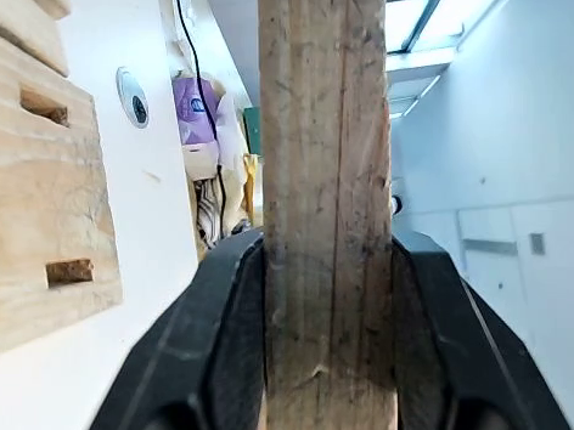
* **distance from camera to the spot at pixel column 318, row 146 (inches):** 3.2
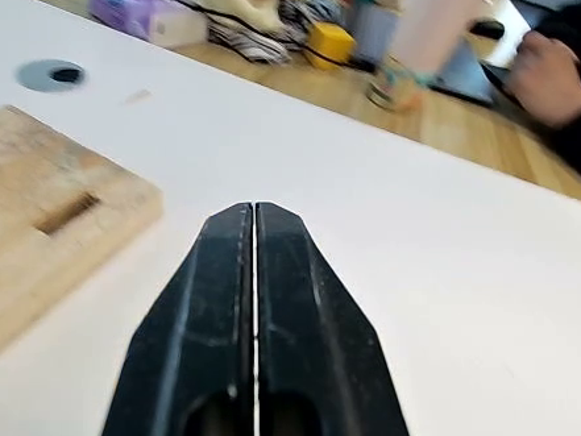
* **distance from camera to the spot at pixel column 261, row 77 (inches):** 19.8
